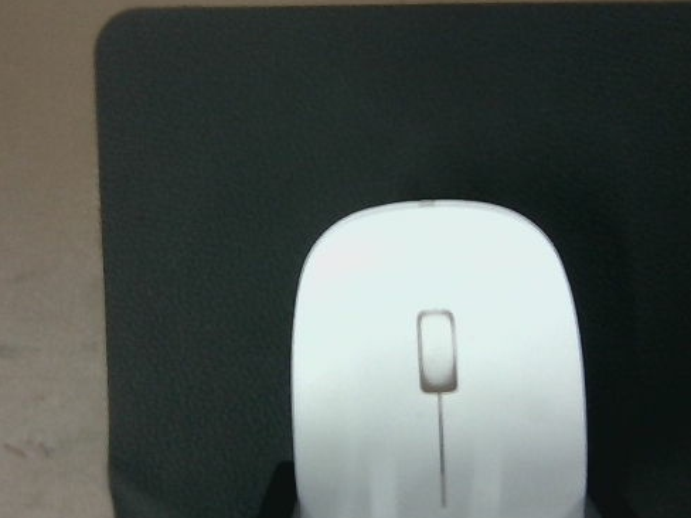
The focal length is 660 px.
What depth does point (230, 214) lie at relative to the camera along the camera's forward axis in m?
0.164

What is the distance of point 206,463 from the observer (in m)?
0.168

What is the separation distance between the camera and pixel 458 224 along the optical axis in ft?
0.439

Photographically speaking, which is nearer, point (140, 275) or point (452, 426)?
point (452, 426)

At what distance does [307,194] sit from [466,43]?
5.3 centimetres

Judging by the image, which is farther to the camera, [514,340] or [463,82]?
[463,82]

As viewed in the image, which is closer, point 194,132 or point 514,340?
point 514,340

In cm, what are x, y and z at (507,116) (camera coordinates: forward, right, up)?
(15.9, 4.0, 3.5)

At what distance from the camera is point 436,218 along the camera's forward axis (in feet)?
0.440

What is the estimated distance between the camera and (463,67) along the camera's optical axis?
159mm

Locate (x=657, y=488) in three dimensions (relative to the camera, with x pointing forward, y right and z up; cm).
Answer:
(16.1, 7.9, -5.8)

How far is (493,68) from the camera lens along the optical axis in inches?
6.24

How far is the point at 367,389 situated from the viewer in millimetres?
133

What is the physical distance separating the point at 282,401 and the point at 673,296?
0.101 m

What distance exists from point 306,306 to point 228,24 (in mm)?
75

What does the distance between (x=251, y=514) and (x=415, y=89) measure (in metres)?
0.114

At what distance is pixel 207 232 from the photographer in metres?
0.164

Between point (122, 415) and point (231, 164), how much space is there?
6.8 cm

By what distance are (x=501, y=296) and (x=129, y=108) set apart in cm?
10.0

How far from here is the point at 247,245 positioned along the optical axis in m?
0.164

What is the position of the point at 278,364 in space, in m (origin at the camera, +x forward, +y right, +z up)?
(0.165, -0.017, -0.026)
